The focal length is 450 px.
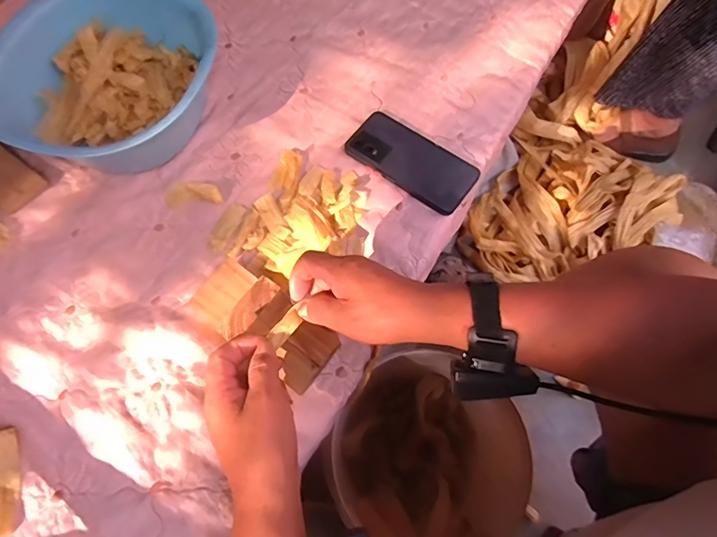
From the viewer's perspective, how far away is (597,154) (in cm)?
91.5

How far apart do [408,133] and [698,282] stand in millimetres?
362

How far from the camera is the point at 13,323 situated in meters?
0.506

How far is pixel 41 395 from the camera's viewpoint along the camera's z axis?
0.481m

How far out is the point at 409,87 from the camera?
625mm

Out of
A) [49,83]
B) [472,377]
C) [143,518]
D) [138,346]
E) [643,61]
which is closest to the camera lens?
[472,377]

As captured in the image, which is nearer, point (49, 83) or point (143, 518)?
point (143, 518)

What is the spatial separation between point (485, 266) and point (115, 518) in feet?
2.261

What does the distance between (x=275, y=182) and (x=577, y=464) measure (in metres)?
0.503

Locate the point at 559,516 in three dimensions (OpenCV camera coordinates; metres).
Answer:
(0.330, 0.406, 0.770)

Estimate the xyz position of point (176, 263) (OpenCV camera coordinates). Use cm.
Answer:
(-22.0, -0.7, 53.5)

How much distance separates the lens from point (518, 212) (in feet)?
2.925

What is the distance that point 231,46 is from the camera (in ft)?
2.119

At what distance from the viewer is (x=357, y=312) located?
379mm

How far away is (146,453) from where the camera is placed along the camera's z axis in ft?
1.524

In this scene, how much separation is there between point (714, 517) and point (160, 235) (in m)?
0.551

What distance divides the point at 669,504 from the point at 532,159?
795 mm

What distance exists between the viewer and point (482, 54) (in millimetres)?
647

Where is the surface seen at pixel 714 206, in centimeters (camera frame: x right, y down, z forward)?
(60.9, -10.8, 78.8)

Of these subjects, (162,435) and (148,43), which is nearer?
(162,435)

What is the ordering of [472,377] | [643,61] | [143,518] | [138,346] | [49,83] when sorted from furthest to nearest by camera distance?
[643,61] > [49,83] > [138,346] > [143,518] > [472,377]

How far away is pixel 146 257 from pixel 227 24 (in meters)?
0.383

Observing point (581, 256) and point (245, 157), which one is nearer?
point (245, 157)
